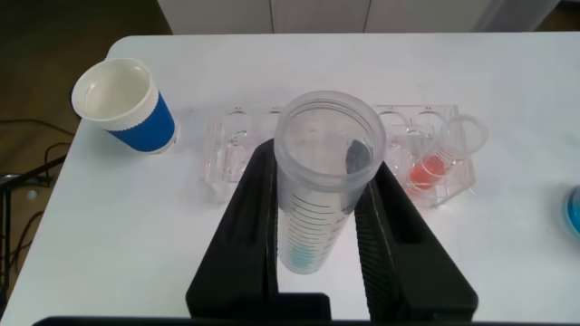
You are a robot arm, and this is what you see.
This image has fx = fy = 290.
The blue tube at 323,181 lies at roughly 87 millimetres from the camera.
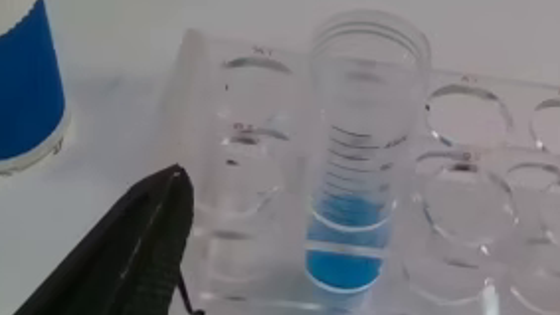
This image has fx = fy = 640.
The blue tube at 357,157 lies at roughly 185 millimetres from the camera.
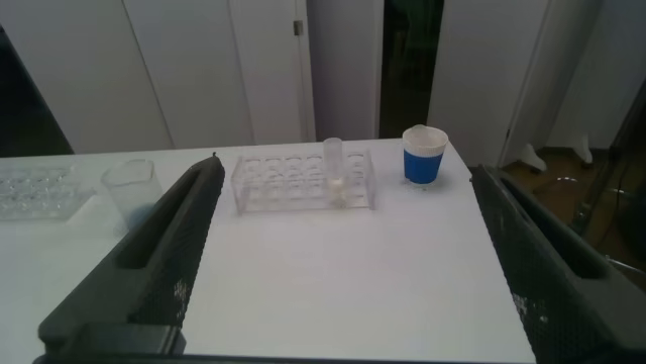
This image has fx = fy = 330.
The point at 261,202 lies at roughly 586 millimetres from the camera.
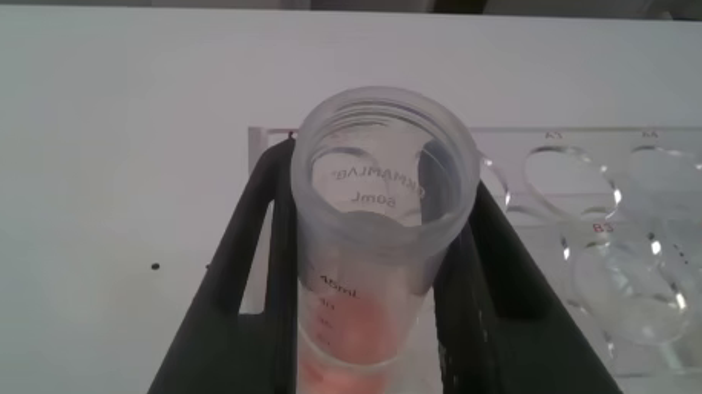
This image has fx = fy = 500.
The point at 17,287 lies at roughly 173 millimetres from the camera.
